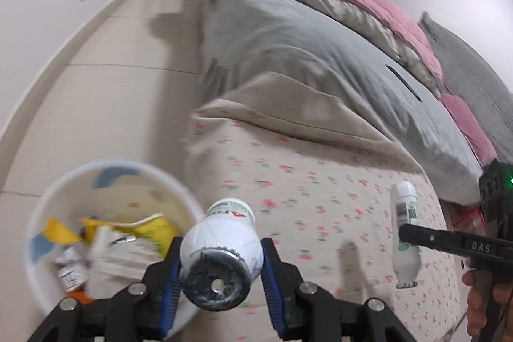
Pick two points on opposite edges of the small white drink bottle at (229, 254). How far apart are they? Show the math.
True size: about 3.9 cm
Opposite edges: (180, 254), (263, 254)
Size in the image = 263 - 180 = 83 px
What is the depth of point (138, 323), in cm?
6.4
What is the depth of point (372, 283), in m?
0.240
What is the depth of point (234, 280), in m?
0.093
